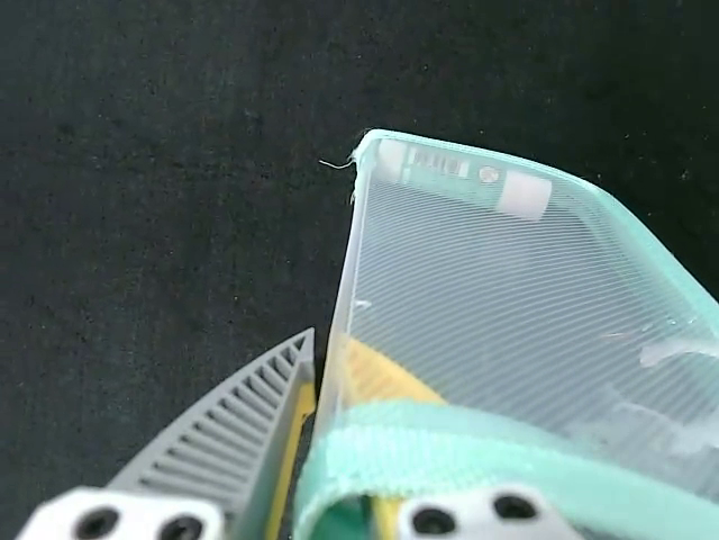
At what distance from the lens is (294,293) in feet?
0.797

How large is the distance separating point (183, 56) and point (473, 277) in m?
0.161

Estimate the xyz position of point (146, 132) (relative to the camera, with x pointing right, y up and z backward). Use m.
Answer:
(-0.092, 0.060, -0.235)

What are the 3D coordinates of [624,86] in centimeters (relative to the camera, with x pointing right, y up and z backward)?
(12.4, 8.0, -23.1)

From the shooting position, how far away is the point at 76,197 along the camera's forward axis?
23.9cm

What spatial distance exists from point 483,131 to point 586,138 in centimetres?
4.7

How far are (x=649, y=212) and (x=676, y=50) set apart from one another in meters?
0.073

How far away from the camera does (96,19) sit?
0.753 ft

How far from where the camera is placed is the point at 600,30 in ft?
0.749

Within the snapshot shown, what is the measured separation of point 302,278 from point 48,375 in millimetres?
132

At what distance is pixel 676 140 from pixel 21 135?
0.301 metres

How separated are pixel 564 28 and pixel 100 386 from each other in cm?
27.2

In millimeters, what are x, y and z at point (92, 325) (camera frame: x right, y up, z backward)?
(-122, -29, -246)

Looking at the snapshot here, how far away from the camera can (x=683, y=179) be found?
237mm

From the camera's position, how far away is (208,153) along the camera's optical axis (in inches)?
9.27

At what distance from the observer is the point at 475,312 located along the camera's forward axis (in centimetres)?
19.7

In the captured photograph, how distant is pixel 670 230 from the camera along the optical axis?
24.0 cm

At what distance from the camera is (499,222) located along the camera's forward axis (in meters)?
0.225
